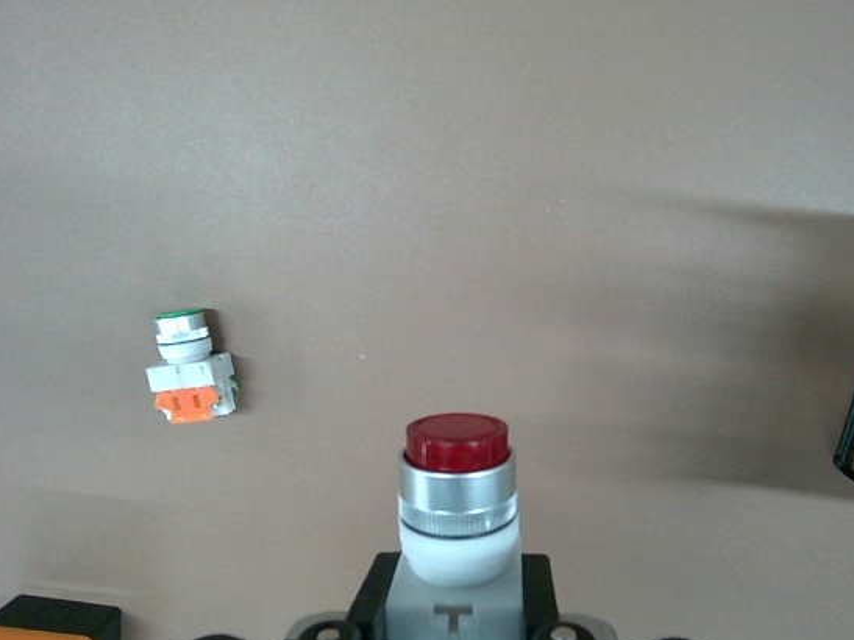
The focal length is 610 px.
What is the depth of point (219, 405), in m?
0.35
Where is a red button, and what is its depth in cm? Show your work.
Position in the image: (447, 444)
Opposite edges: (406, 443), (508, 443)
Size in pixels = 508 - 406 = 102 px
Real size ≈ 2.2 cm
Distance from the camera = focal length * real size / size in pixels = 610 * 2.2 / 102 = 13.2 cm
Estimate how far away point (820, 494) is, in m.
0.39
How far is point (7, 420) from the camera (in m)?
0.37
